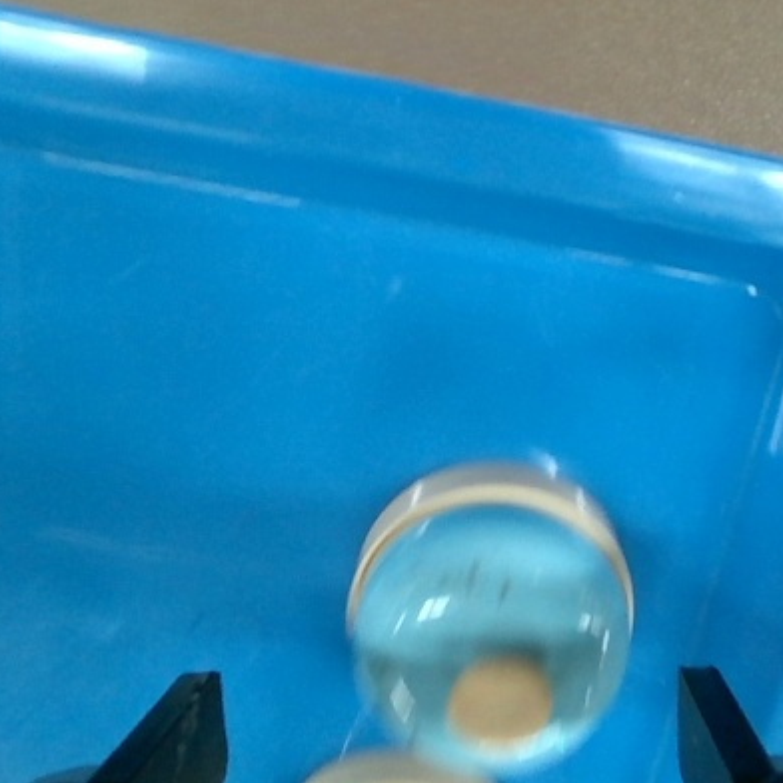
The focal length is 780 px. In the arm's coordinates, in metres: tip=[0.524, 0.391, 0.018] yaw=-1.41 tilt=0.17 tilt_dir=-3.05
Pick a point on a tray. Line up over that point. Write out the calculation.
Tray: at (192, 294)
Spot straight below the gripper: (450, 683)
Offset right in the picture ≈ -0.055 m
Offset up in the picture ≈ 0.080 m
Picture right, in the arm's axes = (cos(yaw), sin(yaw)) = (cos(-1.41), sin(-1.41)) = (0.160, -0.987)
Picture up, in the arm's axes = (-sin(yaw), cos(yaw)) = (0.987, 0.160)
Move = offset right × picture right + offset up × picture up = -0.055 × (0.160, -0.987) + 0.080 × (0.987, 0.160) = (0.070, 0.067) m
Goal = tip + move = (0.524, 0.391) + (0.070, 0.067) = (0.594, 0.458) m
Distance to move = √(0.070² + 0.067²) = 0.097 m
Lined up before the move (within 0.02 m)? 0.097 ≥ 0.02, so no
